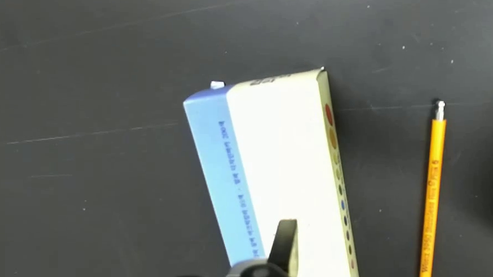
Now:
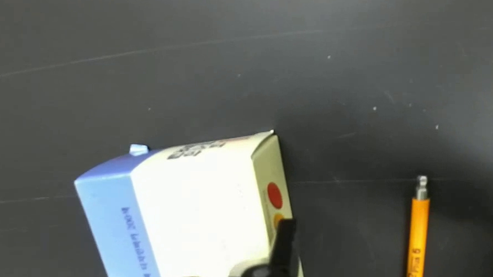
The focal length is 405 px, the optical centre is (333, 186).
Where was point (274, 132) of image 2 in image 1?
[324, 69]
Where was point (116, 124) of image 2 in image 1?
[199, 65]
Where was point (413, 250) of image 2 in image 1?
[433, 162]
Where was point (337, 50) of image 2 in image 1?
[375, 1]
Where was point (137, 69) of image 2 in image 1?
[217, 20]
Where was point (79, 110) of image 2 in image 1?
[170, 54]
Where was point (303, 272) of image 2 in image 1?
[345, 184]
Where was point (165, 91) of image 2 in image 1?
[239, 38]
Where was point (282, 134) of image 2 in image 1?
[330, 70]
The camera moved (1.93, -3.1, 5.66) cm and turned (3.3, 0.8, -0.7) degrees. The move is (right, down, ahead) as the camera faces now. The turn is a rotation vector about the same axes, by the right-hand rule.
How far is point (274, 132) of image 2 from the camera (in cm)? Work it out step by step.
In image 1: (324, 69)
Lens distortion: small
Corrected for the turn = (324, 69) rotated by (-3.3, -0.8, 0.7) degrees = (320, 94)
Shift in x = 320 - 274 = 46 px
Pixels from centre = 320 - 333 = -13 px
Depth = (focal length × move right - pixels from centre × move ahead) / shift = (405 × 1.93 - (-13) × 5.66) / 46 = (781.65 - (-73.58)) / 46 = 855.23 / 46 = 18.6 cm
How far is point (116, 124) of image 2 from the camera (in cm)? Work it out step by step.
In image 1: (199, 65)
Lens distortion: small
Corrected for the turn = (199, 65) rotated by (-3.3, -0.8, 0.7) degrees = (196, 88)
Shift in x = 196 - 116 = 80 px
Pixels from centre = 196 - 333 = -137 px
Depth = (focal length × move right - pixels from centre × move ahead) / shift = (405 × 1.93 - (-137) × 5.66) / 80 = (781.65 - (-775.42)) / 80 = 1557.07 / 80 = 19.5 cm
